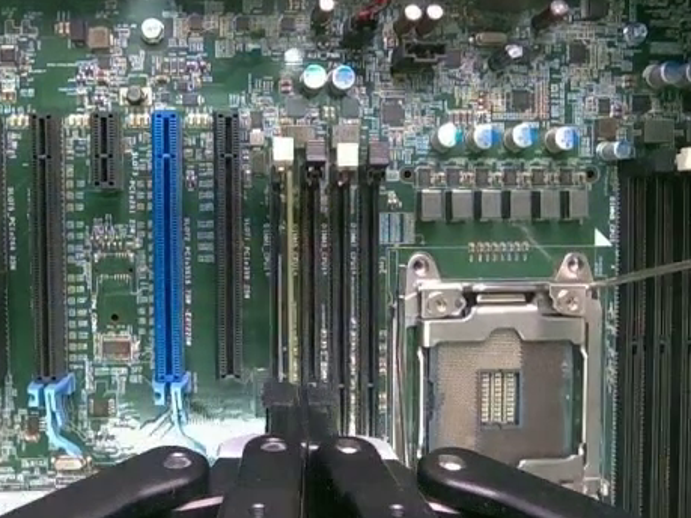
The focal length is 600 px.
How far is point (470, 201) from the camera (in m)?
0.204
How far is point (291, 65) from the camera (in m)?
0.207
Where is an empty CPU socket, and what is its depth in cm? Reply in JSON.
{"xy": [499, 371], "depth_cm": 21.0}
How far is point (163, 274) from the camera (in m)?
0.199
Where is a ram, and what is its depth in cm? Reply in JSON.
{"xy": [291, 274], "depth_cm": 20.7}
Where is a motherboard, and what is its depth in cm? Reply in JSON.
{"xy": [127, 152], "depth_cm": 20.6}
